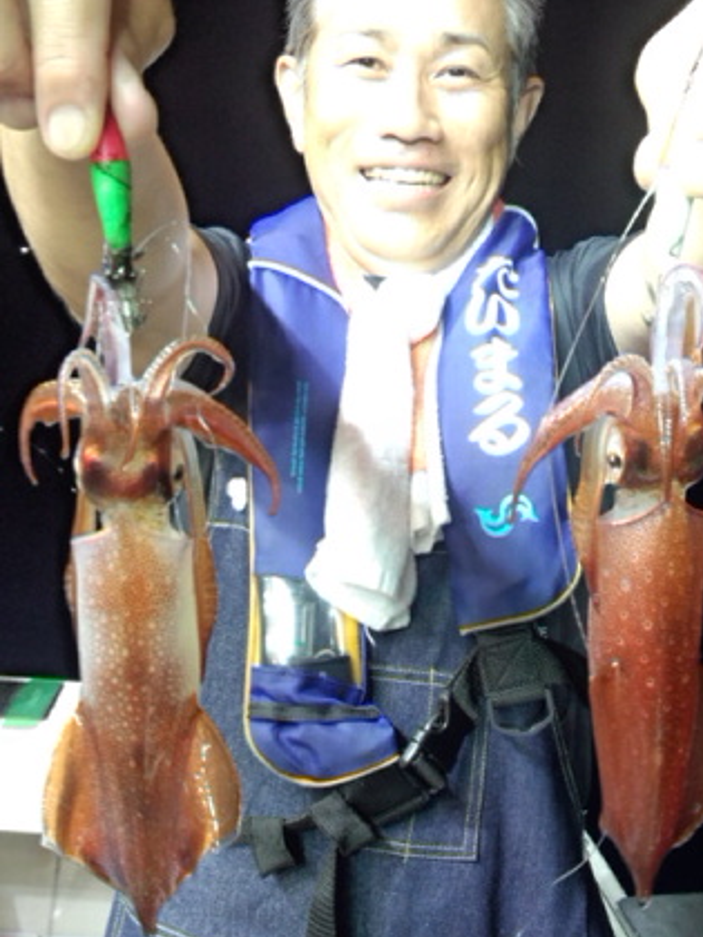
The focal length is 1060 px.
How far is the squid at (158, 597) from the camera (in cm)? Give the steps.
Endpoints: (102, 367), (140, 924)
Actual size ≈ 18.4 cm
Size in pixels = √((140 - 102)² + (924 - 367)²) = 558 px
Depth = focal length · actual size / size in pixels = 1060 · 18.4 / 558 = 35.0 cm
